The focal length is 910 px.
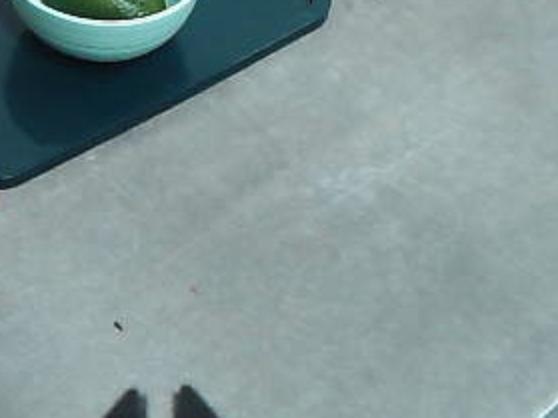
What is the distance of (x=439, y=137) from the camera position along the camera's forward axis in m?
0.545

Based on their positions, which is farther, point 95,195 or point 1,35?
point 1,35

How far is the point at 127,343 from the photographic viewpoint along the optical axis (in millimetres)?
430

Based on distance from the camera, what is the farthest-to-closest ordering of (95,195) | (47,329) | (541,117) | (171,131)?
(541,117)
(171,131)
(95,195)
(47,329)

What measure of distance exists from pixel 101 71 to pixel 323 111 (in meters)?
0.133

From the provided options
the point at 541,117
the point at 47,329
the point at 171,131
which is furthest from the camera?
the point at 541,117

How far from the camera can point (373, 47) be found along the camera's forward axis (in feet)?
1.907

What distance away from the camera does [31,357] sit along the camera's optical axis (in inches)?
16.38

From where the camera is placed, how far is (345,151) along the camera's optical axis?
526 mm

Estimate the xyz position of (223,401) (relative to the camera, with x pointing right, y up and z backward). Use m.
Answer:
(-0.026, -0.089, -0.423)

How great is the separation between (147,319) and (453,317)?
0.508ft

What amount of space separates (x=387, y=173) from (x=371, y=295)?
83 millimetres

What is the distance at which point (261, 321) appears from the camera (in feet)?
1.481

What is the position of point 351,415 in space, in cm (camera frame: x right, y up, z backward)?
(3.3, -9.6, -43.2)

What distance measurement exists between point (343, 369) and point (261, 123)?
6.17 inches

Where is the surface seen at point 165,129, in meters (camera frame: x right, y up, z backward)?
(-0.065, 0.046, -0.513)

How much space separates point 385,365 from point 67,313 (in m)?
0.156

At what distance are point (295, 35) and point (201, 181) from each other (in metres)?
0.132

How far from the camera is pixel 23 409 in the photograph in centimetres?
40.1

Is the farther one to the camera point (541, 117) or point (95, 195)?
point (541, 117)

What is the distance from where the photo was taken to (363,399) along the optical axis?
0.438 m

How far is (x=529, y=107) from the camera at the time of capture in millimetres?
573

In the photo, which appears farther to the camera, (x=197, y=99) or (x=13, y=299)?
(x=197, y=99)
